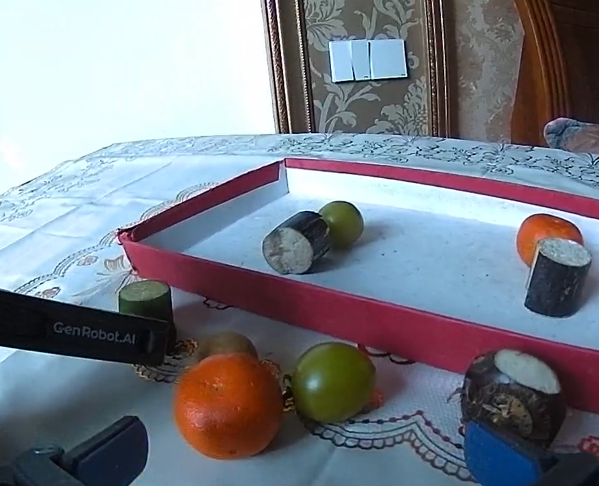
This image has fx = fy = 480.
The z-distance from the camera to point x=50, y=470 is 0.072 m.
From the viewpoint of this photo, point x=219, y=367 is 0.175 m away.
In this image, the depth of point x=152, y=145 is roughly 0.789 m.
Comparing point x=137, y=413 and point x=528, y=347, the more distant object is point x=137, y=413.
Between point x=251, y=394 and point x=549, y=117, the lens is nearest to point x=251, y=394.
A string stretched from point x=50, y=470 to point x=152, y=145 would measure 0.775 m.
